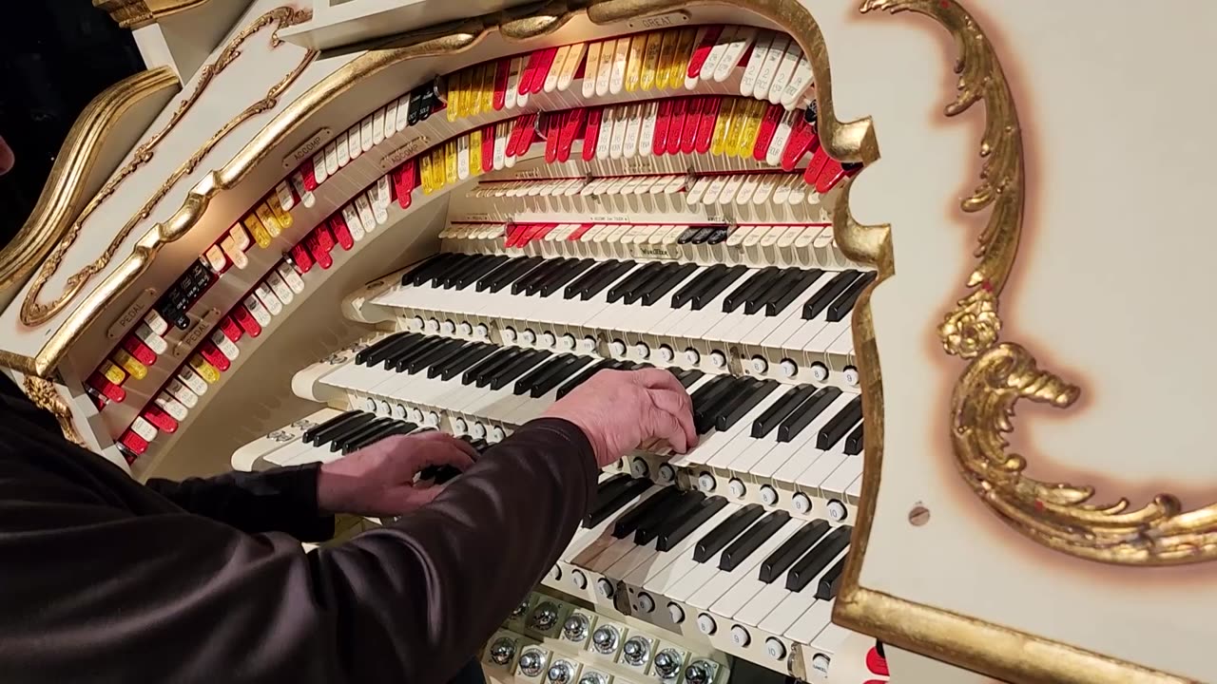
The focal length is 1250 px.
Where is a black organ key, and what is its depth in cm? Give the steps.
Position in the image: (792, 550)
Edge pixels: (759, 579), (825, 520)
Span in pixels = sqrt((825 - 759)^2 + (579 - 520)^2) = 89 px
Actual span ≈ 7.7 cm
Distance from the camera = focal length * actual span / span in pixels = 1250 * 7.7 / 89 = 108.1 cm
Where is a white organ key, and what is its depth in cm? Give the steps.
Position in the image: (740, 570)
Edge pixels: (694, 606), (801, 521)
Span in pixels = sqrt((801 - 694)^2 + (606 - 521)^2) = 137 px
Actual span ≈ 11.7 cm
Distance from the camera = focal length * actual span / span in pixels = 1250 * 11.7 / 137 = 106.8 cm
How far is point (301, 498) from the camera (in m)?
1.243
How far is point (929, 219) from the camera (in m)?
0.822
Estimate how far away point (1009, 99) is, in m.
0.813
